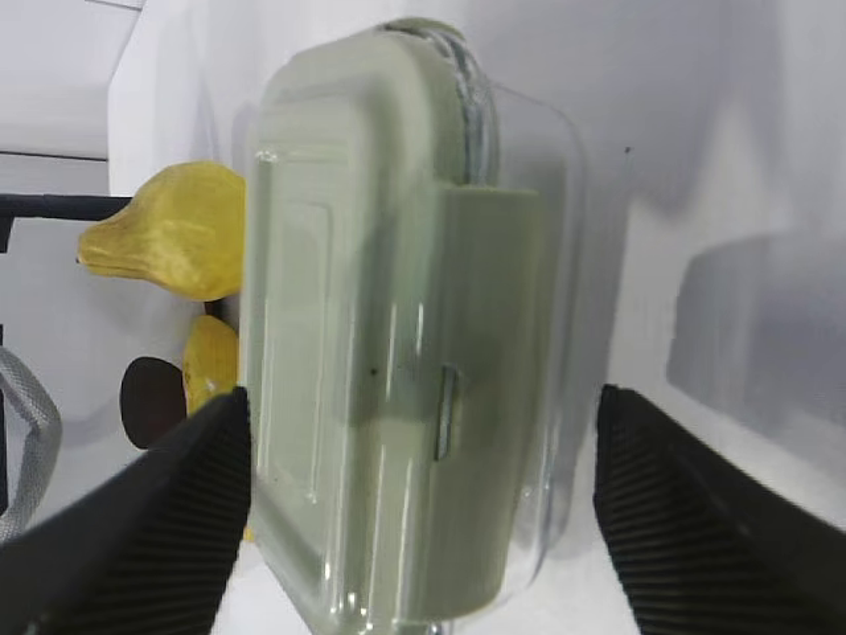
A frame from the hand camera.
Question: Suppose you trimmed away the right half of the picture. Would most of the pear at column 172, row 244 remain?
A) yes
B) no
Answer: A

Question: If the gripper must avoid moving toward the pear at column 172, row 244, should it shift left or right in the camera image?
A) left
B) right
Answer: B

